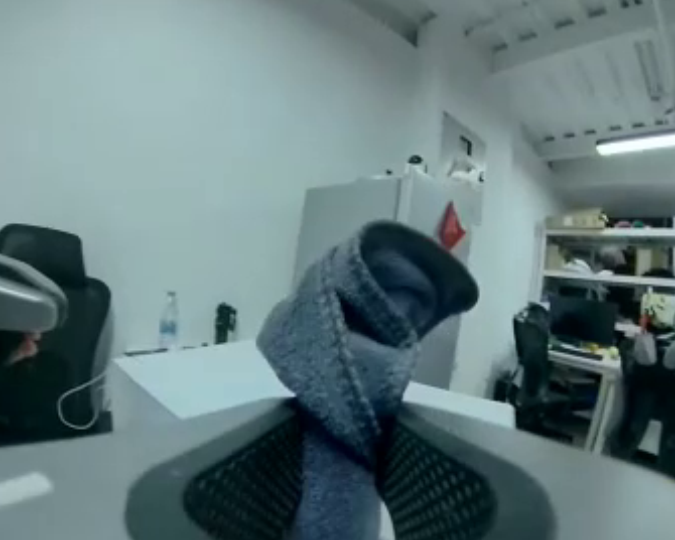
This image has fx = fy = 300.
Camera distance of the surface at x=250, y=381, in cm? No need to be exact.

39 cm

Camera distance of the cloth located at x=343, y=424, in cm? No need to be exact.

9 cm

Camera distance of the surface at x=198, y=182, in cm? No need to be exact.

113 cm

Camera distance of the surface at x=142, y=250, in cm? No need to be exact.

105 cm

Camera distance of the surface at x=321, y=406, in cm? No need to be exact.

9 cm

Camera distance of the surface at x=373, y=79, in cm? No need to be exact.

153 cm

